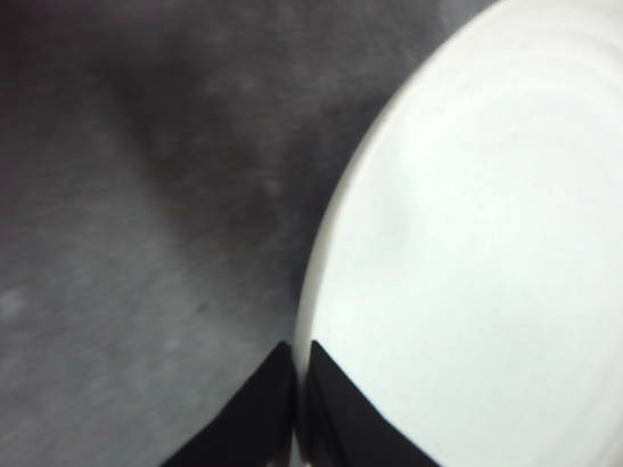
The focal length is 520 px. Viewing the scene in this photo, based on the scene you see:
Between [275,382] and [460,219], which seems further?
[460,219]

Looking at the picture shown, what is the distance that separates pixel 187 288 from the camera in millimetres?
245

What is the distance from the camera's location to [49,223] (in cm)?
21.5

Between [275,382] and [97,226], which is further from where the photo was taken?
[97,226]

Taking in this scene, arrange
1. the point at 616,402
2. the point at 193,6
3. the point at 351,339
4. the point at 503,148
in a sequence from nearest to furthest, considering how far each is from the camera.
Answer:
the point at 351,339
the point at 503,148
the point at 616,402
the point at 193,6

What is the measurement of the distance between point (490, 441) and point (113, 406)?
158 millimetres

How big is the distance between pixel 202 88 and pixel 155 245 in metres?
0.079

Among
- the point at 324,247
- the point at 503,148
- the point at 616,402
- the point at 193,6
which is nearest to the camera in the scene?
the point at 324,247

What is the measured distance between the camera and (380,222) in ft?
0.420

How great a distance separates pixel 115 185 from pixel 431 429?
0.540 feet

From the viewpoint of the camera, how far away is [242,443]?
3.15 inches

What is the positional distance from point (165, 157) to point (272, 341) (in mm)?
107

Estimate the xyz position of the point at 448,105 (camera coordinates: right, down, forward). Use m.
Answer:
(0.034, -0.032, 0.131)

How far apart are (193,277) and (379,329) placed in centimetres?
13.7

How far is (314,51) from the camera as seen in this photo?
0.282 metres

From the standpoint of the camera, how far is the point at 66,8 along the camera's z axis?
0.715ft

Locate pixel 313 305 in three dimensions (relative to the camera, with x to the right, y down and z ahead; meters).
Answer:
(0.000, 0.014, 0.099)

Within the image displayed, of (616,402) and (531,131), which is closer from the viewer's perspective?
(531,131)

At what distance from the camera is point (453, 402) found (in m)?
0.151

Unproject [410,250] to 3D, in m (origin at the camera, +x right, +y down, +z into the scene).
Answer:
(0.026, 0.004, 0.136)

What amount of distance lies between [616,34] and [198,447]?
15.8cm

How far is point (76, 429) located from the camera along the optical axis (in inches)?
8.69

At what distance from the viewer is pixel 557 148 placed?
0.166m
